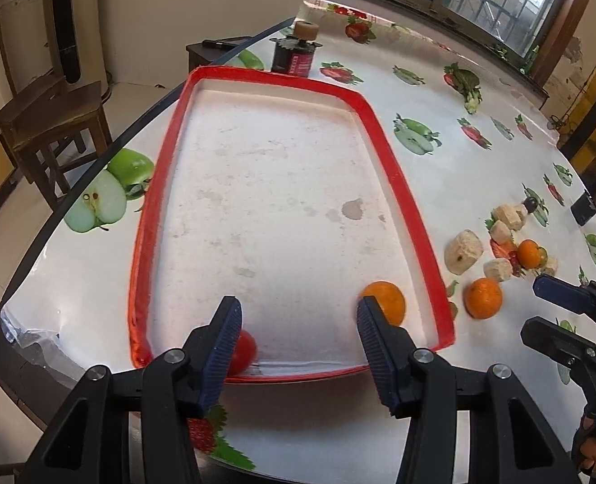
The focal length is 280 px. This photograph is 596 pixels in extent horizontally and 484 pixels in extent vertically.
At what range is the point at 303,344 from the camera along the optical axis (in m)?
0.169

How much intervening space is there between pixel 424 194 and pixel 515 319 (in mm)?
172

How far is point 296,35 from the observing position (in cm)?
29.5

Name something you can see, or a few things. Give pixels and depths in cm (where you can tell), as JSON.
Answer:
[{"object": "red-rimmed white tray", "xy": [421, 224], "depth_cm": 21.2}, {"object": "wooden stool", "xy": [50, 115]}, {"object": "orange", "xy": [384, 301]}, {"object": "red tomato", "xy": [243, 352], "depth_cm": 13.9}]

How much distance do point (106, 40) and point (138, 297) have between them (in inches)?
84.02

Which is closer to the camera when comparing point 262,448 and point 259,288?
point 262,448

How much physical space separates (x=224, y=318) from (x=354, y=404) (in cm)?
11.3

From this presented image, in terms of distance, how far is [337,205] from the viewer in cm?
23.4

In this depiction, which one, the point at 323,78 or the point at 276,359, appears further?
the point at 323,78

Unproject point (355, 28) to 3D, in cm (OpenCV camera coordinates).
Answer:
(13.5, -49.6, 49.6)

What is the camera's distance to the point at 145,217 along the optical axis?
15.3 cm

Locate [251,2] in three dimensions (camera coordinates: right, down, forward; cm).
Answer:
(-23.9, -120.4, 100.2)

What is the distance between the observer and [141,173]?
203 mm

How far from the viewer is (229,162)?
228 mm

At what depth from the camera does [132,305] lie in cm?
12.7

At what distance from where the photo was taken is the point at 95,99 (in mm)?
674

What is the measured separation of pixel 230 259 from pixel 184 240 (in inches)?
1.42
